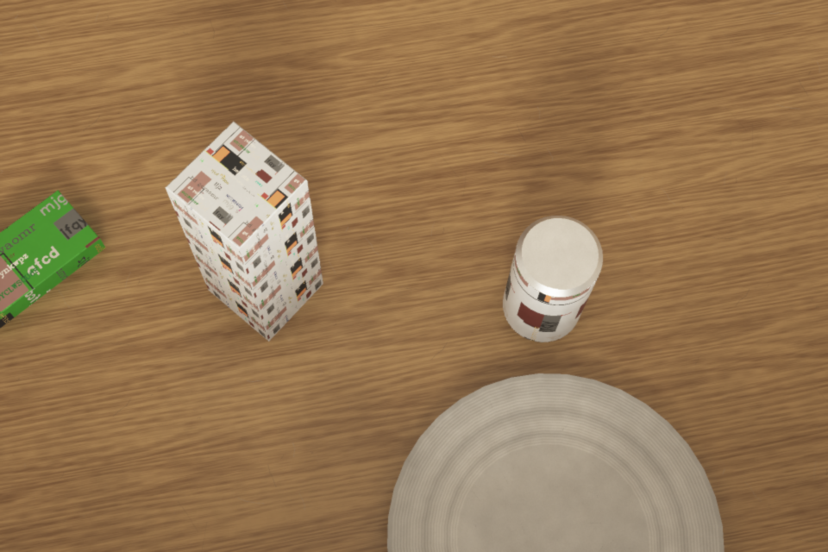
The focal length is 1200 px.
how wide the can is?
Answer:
6.3cm
